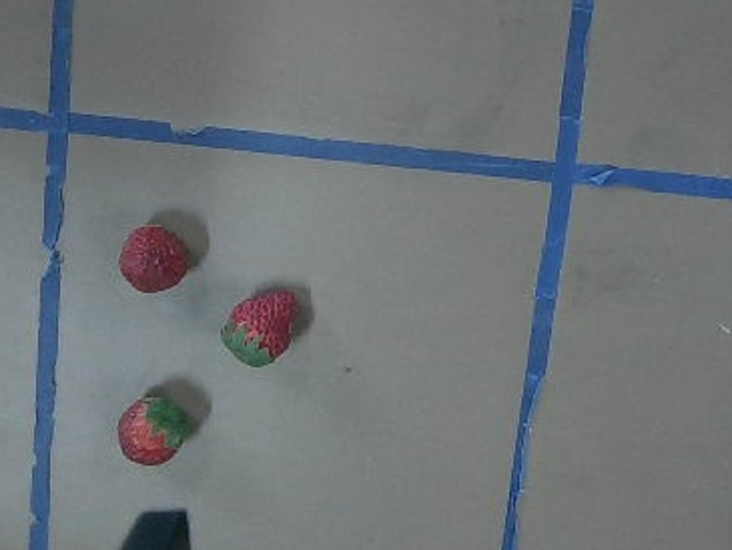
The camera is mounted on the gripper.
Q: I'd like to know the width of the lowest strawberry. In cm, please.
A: 3.1 cm.
